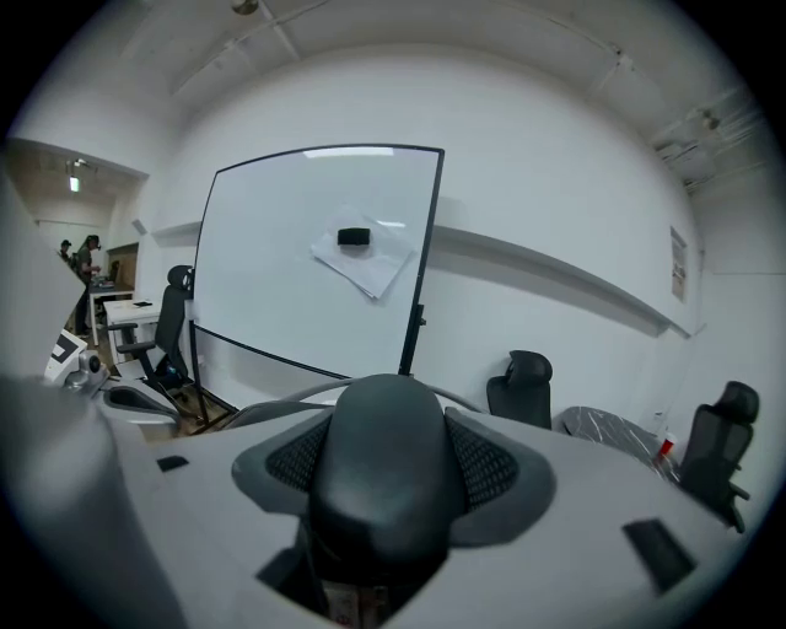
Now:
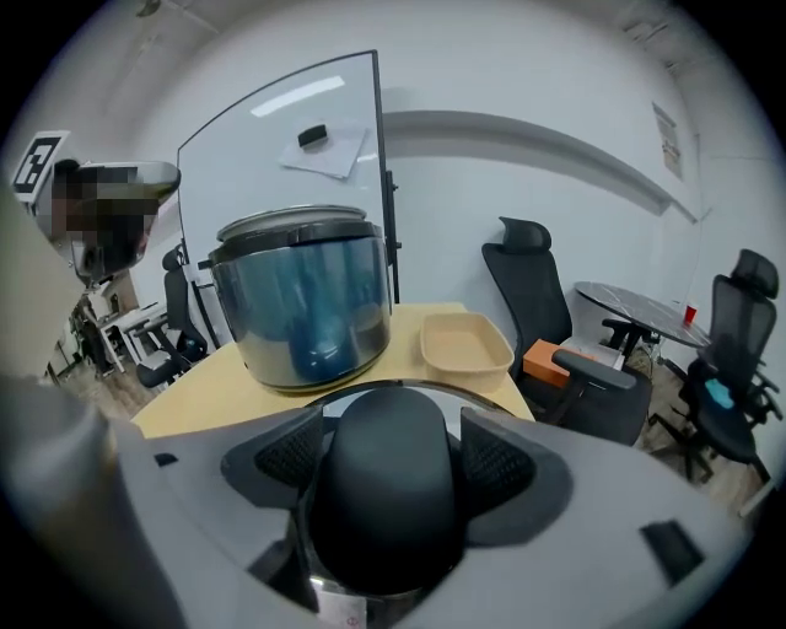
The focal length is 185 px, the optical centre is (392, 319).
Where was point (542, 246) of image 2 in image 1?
[542, 378]
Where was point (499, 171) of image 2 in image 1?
[519, 301]
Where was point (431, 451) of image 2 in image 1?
on the gripper
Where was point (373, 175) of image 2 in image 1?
[405, 303]
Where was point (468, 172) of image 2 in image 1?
[491, 298]
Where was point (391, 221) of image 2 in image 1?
[409, 355]
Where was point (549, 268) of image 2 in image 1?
[543, 400]
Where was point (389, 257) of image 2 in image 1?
hidden
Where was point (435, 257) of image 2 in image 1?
[439, 372]
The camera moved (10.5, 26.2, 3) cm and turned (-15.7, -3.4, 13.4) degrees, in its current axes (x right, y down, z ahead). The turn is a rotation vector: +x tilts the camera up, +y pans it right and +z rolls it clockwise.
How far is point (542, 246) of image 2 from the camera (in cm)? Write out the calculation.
In image 1: (542, 378)
Lens distortion: too large to triangulate
Estimated depth ≈ 71.5 cm
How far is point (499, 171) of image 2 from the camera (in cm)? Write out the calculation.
In image 1: (519, 301)
Lens distortion: too large to triangulate
Estimated depth ≈ 67.8 cm
